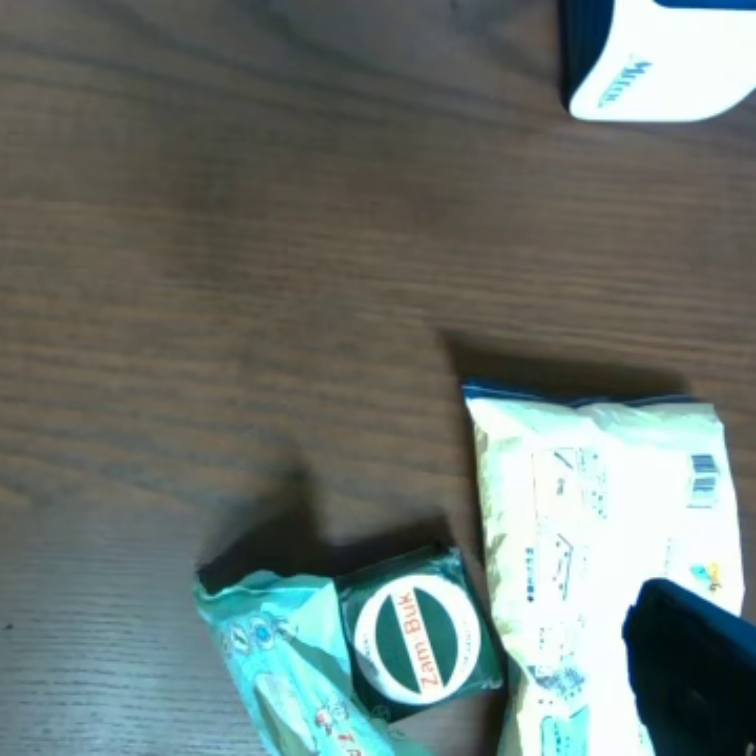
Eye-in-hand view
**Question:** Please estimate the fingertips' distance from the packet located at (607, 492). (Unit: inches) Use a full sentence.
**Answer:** The Euclidean distance from the gripper fingertips to the packet located at (607, 492) is 8.7 in.

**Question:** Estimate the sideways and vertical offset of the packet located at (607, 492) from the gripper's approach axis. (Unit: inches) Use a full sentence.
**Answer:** The in-plane displacement from the gripper axis to the packet located at (607, 492) amounts to 5.0 in to the right and 3.5 in down.

